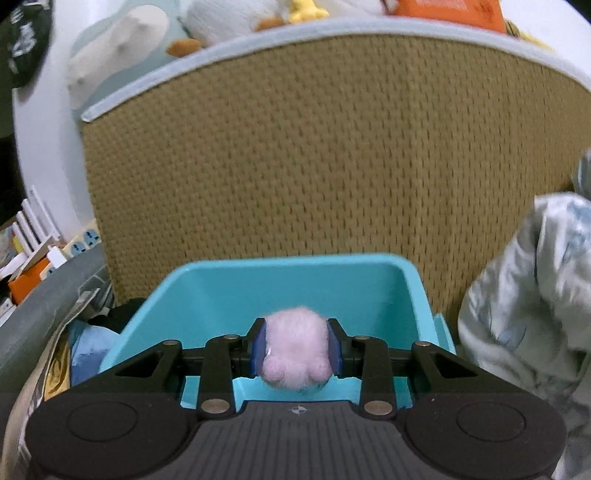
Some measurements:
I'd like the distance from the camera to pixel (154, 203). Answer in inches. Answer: 15.1
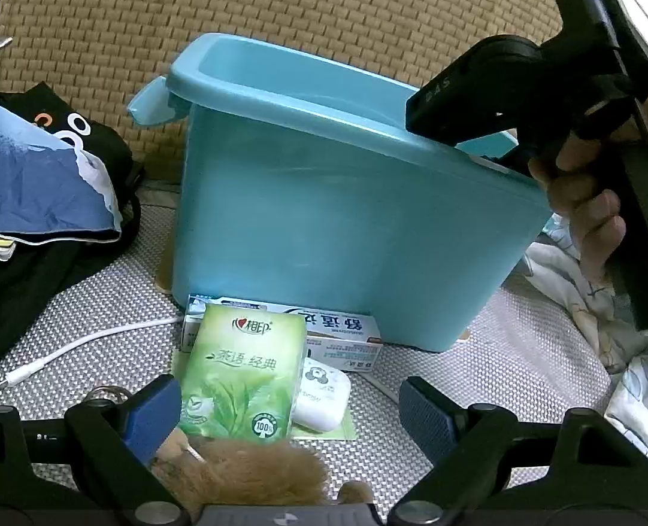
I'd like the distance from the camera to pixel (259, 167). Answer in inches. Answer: 8.7
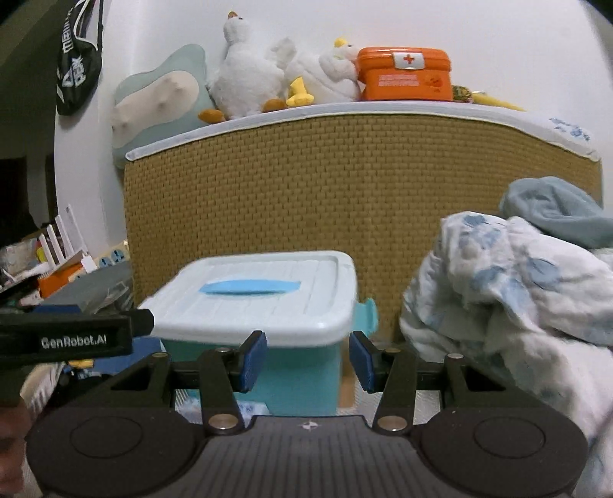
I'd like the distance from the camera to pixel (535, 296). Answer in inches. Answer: 7.7
